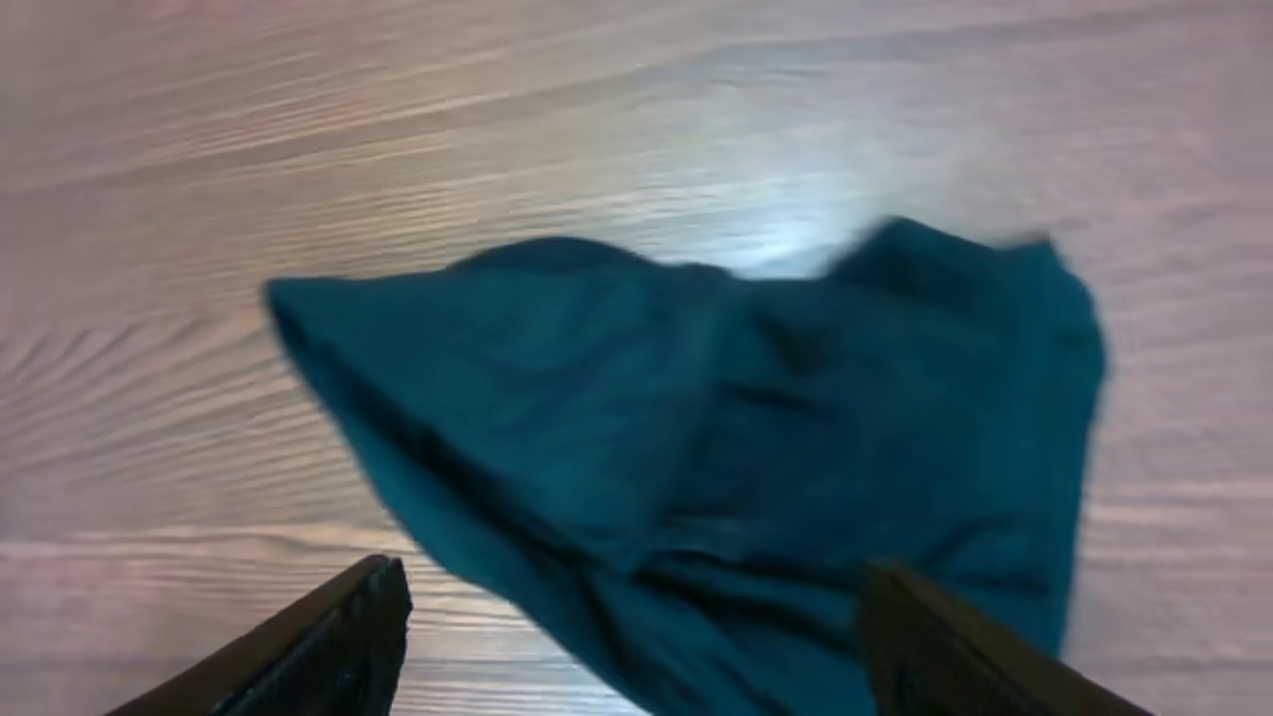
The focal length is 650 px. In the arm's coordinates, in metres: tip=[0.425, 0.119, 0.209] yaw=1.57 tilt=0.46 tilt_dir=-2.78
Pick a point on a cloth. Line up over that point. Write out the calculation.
Cloth: pixel (657, 438)
Where the gripper would land: (710, 430)
Offset right in the image ≈ -0.025 m
Offset up in the image ≈ -0.004 m
Image right, in the arm's axes = (cos(yaw), sin(yaw)) = (cos(1.57), sin(1.57)) = (0.001, 1.000)
Image up, in the arm's axes = (-sin(yaw), cos(yaw)) = (-1.000, 0.001)
Move = offset right · image right + offset up · image up = -0.025 · (0.001, 1.000) + (-0.004) · (-1.000, 0.001) = (0.004, -0.025) m
Goal = tip + move = (0.425, 0.119) + (0.004, -0.025) = (0.429, 0.094) m
Length of the move = √(0.004² + (-0.025)²) = 0.025 m
Already lined up (within 0.02 m)? 0.025 ≥ 0.02, so no
